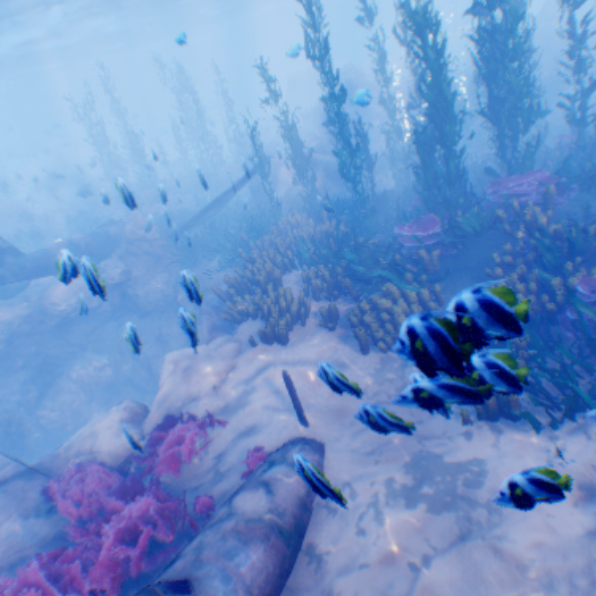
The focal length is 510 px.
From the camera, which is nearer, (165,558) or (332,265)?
(165,558)

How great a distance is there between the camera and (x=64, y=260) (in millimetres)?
7011

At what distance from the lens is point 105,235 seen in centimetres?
1927

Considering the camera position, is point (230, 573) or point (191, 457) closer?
point (230, 573)

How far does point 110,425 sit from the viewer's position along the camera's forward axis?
9.63m

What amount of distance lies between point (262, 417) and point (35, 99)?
84106mm

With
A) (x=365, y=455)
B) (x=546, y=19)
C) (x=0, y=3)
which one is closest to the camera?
(x=365, y=455)

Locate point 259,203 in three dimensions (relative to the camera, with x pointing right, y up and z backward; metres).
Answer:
(-1.67, 4.07, -21.35)

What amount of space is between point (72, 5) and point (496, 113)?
2950cm

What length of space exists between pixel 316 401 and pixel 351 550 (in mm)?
2886

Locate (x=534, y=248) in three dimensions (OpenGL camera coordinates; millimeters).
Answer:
(4380, 954, -9397)

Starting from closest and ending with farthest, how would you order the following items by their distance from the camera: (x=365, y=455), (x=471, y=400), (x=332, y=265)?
(x=471, y=400)
(x=365, y=455)
(x=332, y=265)

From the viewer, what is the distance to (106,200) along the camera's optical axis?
12.5 m

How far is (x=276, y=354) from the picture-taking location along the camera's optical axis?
1005 cm

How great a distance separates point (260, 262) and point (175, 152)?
46.7 metres

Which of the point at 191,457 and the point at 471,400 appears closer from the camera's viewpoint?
the point at 471,400

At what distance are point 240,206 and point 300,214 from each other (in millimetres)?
7926

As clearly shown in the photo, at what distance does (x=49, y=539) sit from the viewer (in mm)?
7499

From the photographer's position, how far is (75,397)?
17781 millimetres

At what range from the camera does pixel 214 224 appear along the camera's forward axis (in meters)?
19.8

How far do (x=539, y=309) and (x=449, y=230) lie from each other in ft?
9.41

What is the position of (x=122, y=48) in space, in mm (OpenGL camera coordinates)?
(-18778, 26839, -52669)

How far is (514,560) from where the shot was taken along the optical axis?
5.51 m
